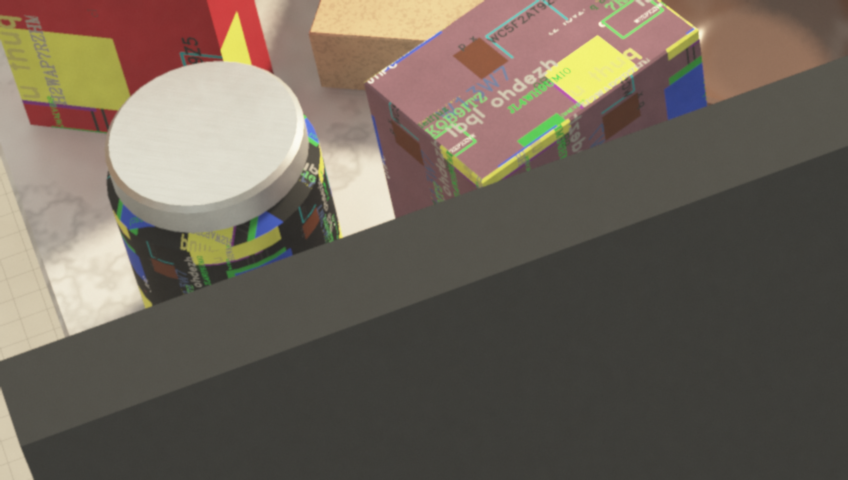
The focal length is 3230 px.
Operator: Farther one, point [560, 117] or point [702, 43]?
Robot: Out of point [560, 117] and point [702, 43], the one further from the camera is point [702, 43].
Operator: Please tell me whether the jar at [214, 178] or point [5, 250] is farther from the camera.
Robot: When the jar at [214, 178] and point [5, 250] are compared by camera distance, the farther is point [5, 250].
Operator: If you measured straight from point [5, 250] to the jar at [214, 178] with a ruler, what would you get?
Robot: From point [5, 250] to the jar at [214, 178] it is 1.40 m.
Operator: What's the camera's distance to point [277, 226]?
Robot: In this image, the depth of point [277, 226] is roughly 1.19 m.
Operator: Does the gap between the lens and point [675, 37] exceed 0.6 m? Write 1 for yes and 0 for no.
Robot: 1
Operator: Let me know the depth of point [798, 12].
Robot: Point [798, 12] lies at roughly 1.34 m from the camera.
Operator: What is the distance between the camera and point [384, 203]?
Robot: Relative to the camera, point [384, 203] sits at a depth of 1.31 m.
